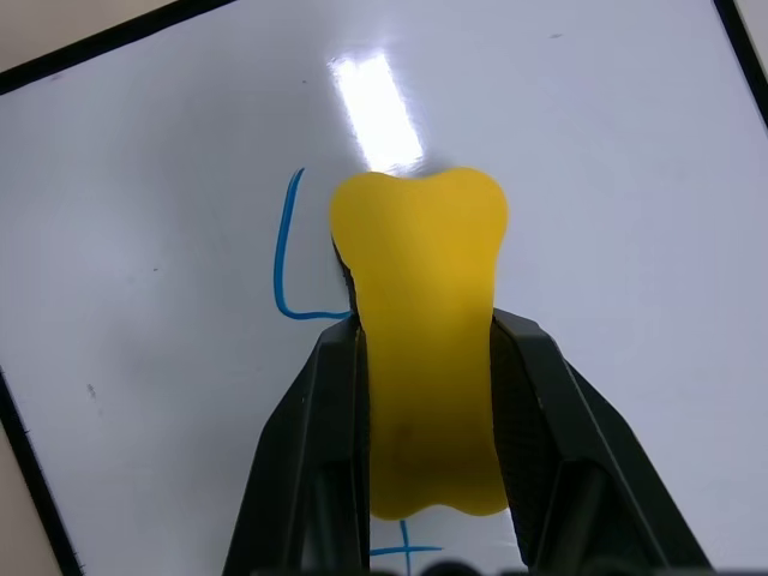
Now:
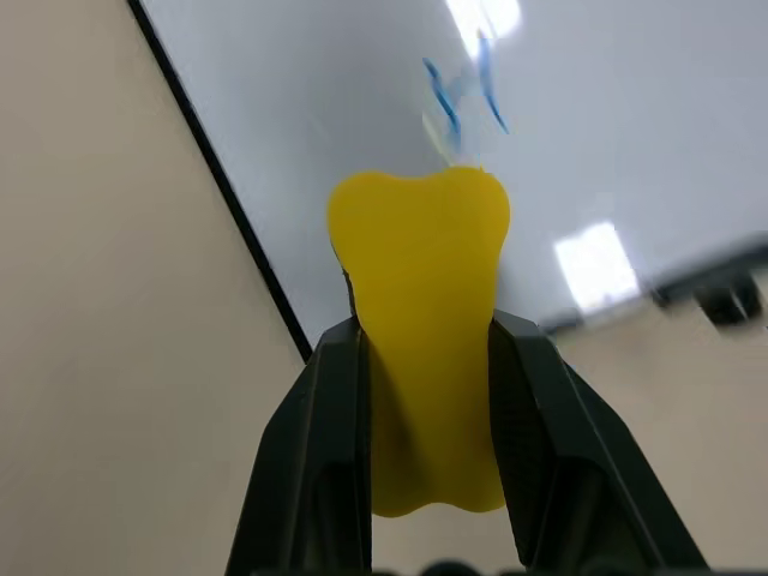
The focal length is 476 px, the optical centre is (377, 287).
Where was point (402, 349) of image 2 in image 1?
moved
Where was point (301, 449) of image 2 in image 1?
on the gripper
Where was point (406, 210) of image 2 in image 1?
moved
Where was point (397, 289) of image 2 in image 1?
moved
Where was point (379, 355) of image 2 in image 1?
moved
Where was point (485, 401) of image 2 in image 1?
on the gripper
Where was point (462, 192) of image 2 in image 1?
moved
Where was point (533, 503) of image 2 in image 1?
on the gripper
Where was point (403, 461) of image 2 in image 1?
moved
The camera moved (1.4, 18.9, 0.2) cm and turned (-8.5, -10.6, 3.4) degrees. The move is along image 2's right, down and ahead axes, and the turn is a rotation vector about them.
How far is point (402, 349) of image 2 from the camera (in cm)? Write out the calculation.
In image 1: it moved, so can't triangulate
Depth ≈ 8.6 cm
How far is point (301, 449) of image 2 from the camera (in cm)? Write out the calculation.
In image 1: it moves with the camera, so can't triangulate
Depth ≈ 6.3 cm
